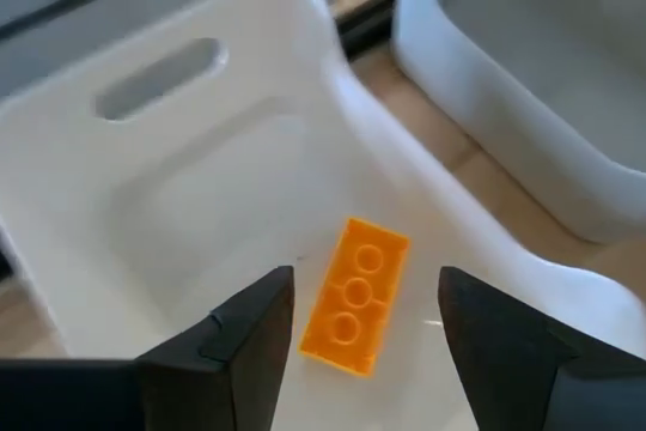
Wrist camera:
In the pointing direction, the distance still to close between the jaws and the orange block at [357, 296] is 5 cm.
